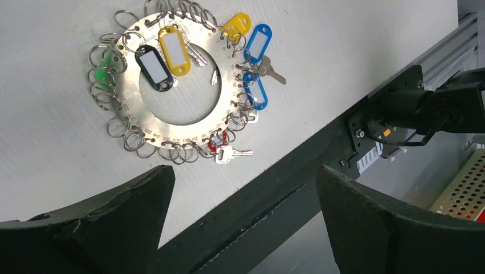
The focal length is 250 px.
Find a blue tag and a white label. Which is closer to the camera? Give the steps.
Blue tag: pixel (259, 39), depth ≈ 29.1 cm
White label: pixel (148, 59), depth ≈ 23.6 cm
Compare the depths: 23.6 < 29.1
Closer: white label
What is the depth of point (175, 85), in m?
0.26
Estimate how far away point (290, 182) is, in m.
0.36
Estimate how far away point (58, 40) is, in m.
0.21
